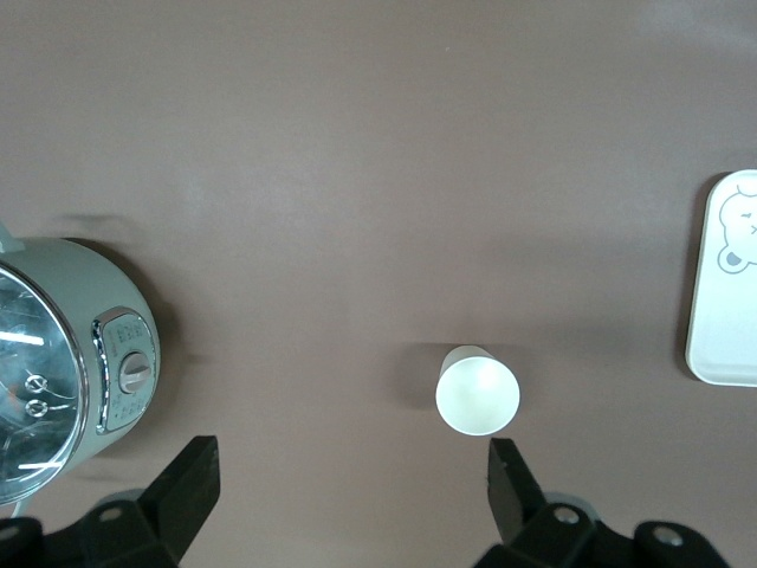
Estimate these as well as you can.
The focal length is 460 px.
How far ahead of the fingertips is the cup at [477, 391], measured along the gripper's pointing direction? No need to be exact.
10 in
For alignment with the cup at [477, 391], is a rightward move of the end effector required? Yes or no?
Yes
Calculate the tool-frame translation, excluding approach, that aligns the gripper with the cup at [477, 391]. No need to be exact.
Right 4 in, down 2 in
